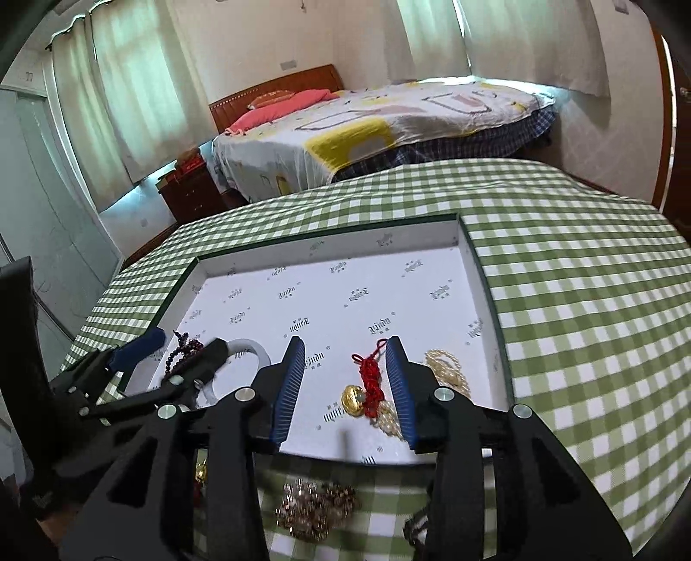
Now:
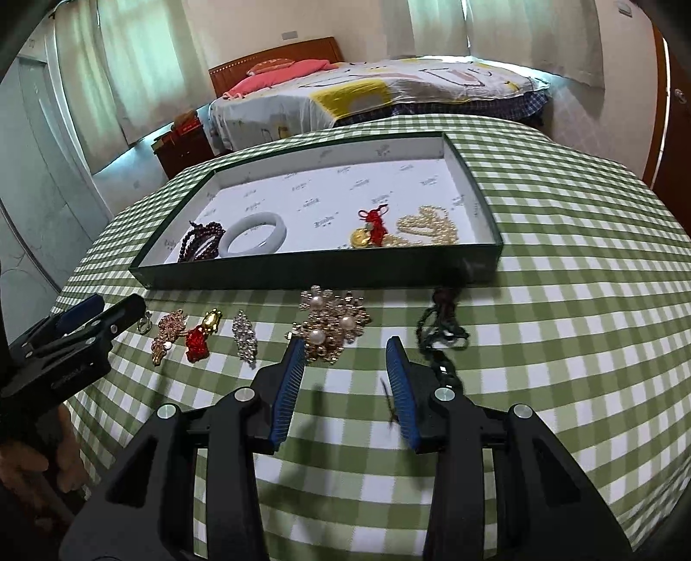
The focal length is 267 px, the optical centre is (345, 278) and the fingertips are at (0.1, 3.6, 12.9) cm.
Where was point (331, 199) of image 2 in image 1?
[322, 320]
